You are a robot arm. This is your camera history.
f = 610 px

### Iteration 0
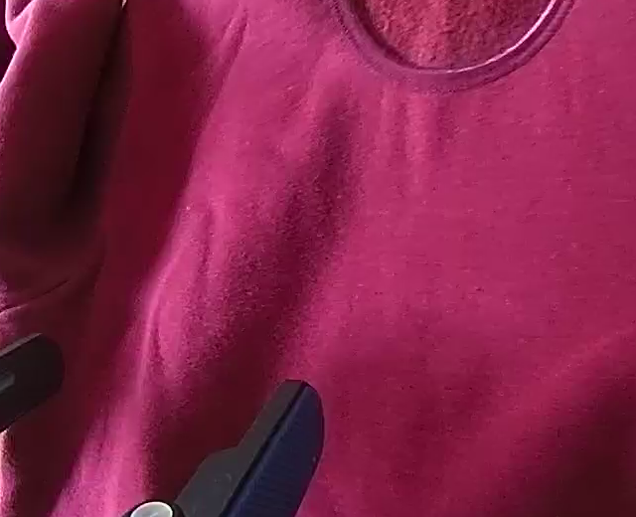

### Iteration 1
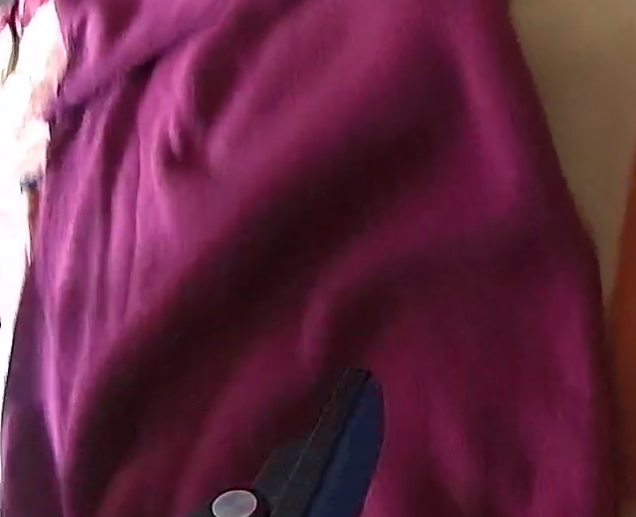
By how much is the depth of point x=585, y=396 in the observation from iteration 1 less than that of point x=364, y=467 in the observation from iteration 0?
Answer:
1.4 inches
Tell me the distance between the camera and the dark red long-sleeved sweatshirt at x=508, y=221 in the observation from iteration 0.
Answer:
around 7.0 inches
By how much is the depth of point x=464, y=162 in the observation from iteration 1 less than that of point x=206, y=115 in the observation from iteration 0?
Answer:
4.0 inches
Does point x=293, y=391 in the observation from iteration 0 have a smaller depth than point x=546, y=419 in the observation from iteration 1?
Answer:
yes
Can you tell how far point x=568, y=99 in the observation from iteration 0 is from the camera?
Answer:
around 7.0 inches
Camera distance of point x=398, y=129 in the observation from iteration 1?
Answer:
around 6.4 inches
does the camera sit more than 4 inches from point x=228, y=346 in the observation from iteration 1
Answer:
yes
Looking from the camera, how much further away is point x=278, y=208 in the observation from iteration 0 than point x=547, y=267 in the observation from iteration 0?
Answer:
around 1.9 inches
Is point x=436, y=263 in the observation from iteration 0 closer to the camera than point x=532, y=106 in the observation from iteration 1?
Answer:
no
